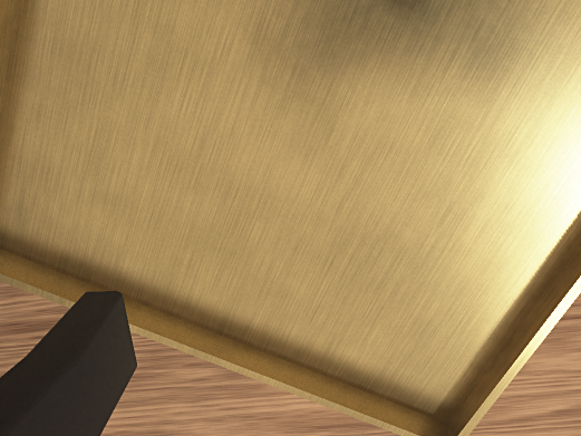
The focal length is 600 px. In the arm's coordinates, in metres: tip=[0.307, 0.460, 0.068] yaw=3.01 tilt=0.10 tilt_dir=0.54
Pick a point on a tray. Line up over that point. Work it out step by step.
Tray: pixel (352, 132)
Going straight down, the gripper lands at: (391, 146)
Error right in the image ≈ -0.015 m
Error up in the image ≈ 0.005 m
Image right, in the arm's axes = (cos(yaw), sin(yaw)) = (cos(3.01), sin(3.01)) = (-0.991, 0.131)
Image up, in the arm's axes = (-sin(yaw), cos(yaw)) = (-0.131, -0.991)
Move = error right × image right + error up × image up = -0.015 × (-0.991, 0.131) + 0.005 × (-0.131, -0.991) = (0.014, -0.007) m
New position = tip + move = (0.307, 0.460) + (0.014, -0.007) = (0.321, 0.453) m
Distance to move = √(0.014² + (-0.007)²) = 0.016 m
Lined up before the move (within 0.02 m)? 0.016 < 0.02, so yes
